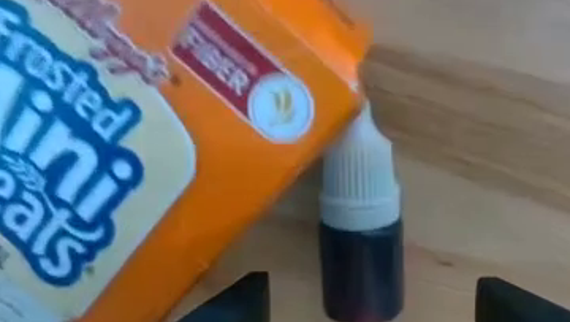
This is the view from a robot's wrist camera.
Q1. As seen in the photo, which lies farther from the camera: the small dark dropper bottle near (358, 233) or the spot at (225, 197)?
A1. The small dark dropper bottle near (358, 233)

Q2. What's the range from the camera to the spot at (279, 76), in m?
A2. Roughly 0.073 m

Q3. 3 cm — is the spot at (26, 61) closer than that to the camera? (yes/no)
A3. No

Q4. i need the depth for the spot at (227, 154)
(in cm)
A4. Roughly 7.8 cm

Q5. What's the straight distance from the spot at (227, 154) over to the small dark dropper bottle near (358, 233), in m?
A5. Roughly 0.038 m

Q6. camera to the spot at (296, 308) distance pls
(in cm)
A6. Roughly 13.1 cm

